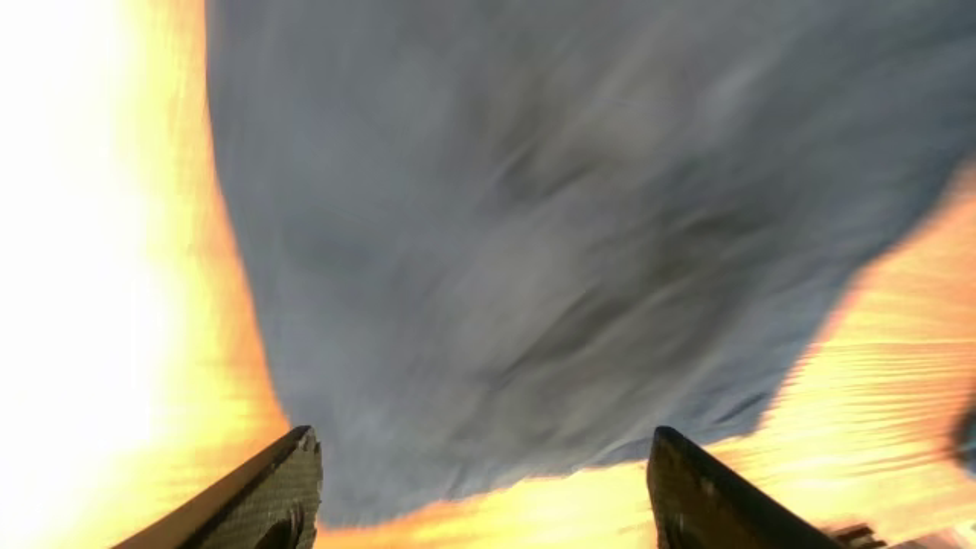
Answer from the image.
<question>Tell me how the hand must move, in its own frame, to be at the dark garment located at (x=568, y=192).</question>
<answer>Right 28 millimetres, up 22 millimetres, forward 96 millimetres</answer>
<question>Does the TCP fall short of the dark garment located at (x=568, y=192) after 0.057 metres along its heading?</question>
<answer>Yes</answer>
